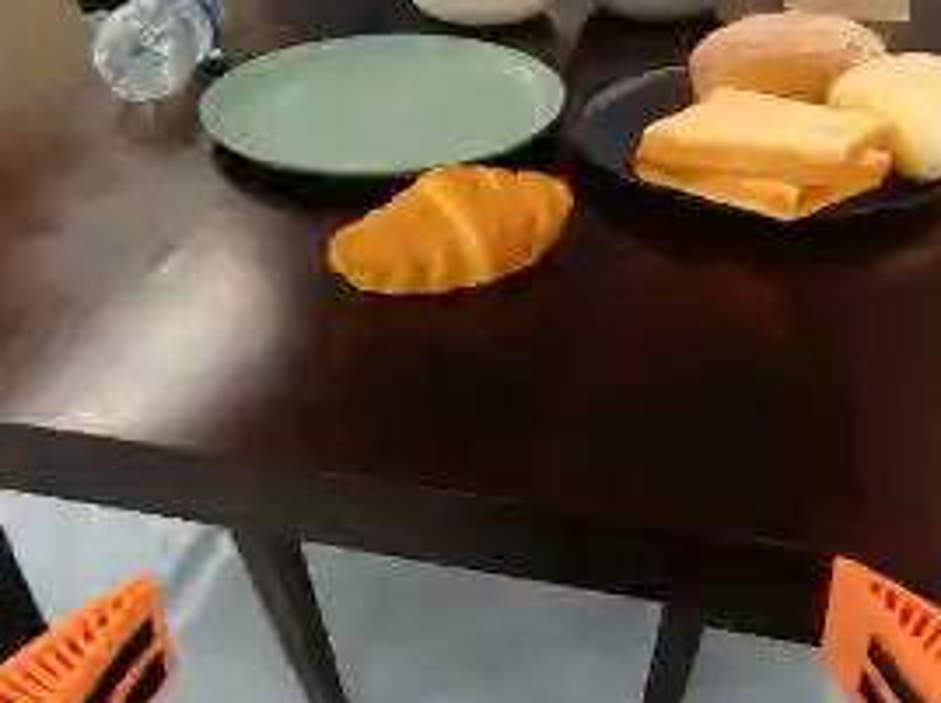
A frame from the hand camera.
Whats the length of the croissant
About 121 mm

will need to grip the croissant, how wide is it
About 65 mm

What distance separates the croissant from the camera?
About 421 mm

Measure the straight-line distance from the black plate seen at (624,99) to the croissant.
About 256 mm

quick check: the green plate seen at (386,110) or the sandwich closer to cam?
The sandwich

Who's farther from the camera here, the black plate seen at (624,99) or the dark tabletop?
The black plate

